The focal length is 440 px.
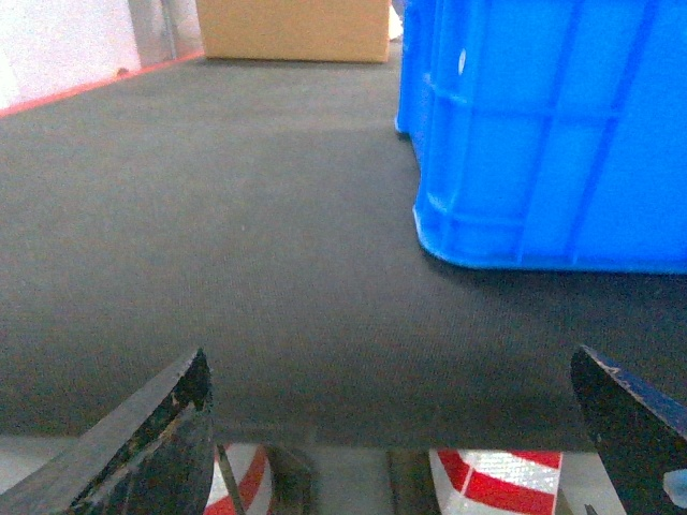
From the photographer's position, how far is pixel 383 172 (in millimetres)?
390

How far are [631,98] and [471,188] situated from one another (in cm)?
7.4

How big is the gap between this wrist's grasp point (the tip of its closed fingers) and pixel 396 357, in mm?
112

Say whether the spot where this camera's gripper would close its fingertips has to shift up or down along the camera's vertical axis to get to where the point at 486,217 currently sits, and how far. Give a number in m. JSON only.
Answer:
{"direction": "up", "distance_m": 0.049}

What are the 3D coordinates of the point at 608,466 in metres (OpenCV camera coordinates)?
(0.052, 0.041, 0.088)

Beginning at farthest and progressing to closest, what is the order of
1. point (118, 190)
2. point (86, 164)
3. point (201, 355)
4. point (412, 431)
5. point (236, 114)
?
point (236, 114) > point (86, 164) > point (118, 190) > point (412, 431) > point (201, 355)

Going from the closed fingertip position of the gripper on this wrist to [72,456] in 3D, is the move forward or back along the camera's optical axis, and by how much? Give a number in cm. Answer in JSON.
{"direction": "back", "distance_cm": 3.7}

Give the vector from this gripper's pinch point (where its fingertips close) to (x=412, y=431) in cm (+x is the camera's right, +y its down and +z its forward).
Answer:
(1.9, 5.4, 10.2)

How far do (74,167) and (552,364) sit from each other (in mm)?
452

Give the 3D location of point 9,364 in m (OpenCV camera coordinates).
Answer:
(-0.172, 0.048, 0.216)

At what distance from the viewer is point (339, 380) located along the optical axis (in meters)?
0.206

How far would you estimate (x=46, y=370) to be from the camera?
21.2 cm

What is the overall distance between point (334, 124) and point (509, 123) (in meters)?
0.375

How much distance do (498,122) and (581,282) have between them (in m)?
0.102

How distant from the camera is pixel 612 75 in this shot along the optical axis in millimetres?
178

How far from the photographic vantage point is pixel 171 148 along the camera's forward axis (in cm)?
45.9

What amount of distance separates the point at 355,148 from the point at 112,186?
0.232 meters

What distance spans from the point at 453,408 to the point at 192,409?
0.470 feet

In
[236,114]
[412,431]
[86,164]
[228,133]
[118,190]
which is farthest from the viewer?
[236,114]

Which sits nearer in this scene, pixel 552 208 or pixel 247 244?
pixel 552 208

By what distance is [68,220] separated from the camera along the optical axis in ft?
1.043

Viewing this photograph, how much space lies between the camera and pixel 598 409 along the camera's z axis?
0.089 m

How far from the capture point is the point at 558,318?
0.214m

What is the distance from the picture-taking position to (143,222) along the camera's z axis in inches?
12.16

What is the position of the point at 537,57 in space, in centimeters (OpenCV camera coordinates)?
(7.5, -8.6, 17.6)

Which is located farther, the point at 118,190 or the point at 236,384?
the point at 118,190

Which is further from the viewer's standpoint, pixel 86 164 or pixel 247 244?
pixel 86 164
